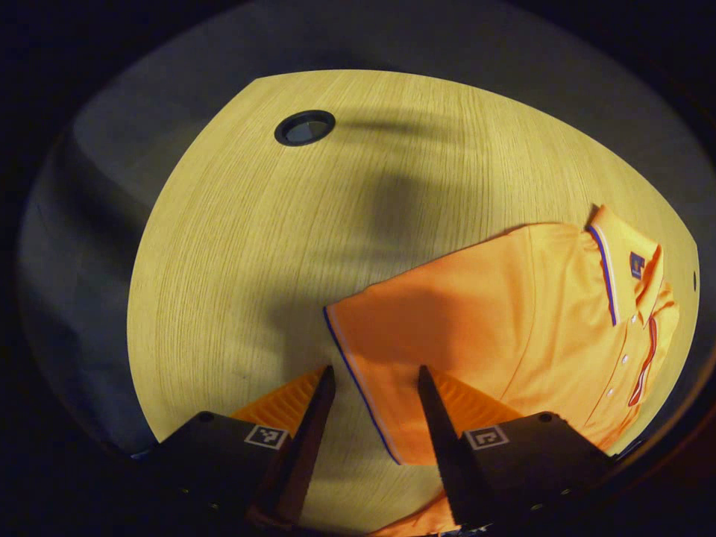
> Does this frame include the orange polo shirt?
yes
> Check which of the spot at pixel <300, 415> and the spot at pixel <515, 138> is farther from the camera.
spot at pixel <515, 138>
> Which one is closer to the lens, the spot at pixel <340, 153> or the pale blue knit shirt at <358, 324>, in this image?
pale blue knit shirt not found
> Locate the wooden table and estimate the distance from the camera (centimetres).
<256, 246>, 16.6 cm
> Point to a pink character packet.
pink character packet not found
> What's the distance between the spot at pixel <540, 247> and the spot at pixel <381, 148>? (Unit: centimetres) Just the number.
15.3
